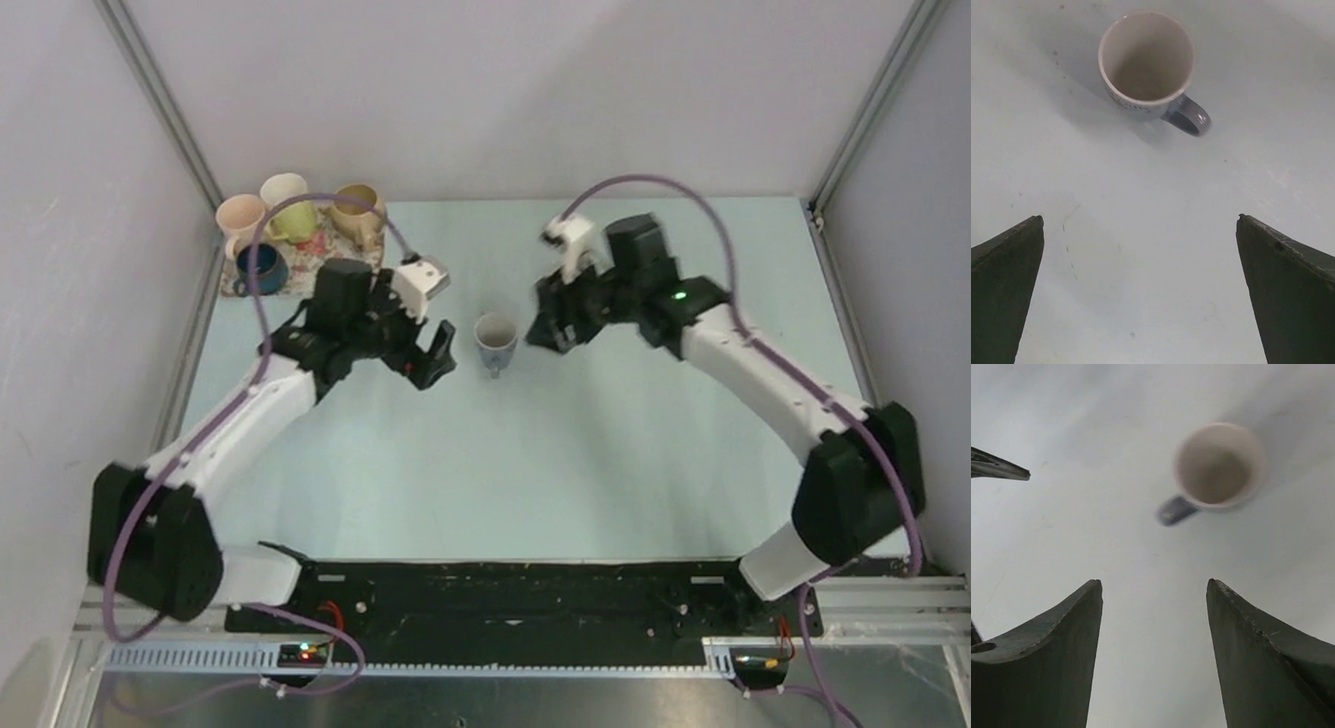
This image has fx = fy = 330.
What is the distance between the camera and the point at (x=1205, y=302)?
About 29.9cm
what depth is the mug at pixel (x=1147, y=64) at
About 28.7cm
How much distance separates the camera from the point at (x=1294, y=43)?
About 32.4cm
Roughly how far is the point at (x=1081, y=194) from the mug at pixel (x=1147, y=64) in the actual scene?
About 13.1cm
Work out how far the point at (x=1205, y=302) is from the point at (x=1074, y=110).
About 21.5cm
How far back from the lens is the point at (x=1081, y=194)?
About 30.2cm
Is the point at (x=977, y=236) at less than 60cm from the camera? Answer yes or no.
Yes
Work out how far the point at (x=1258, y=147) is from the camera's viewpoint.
About 31.3cm
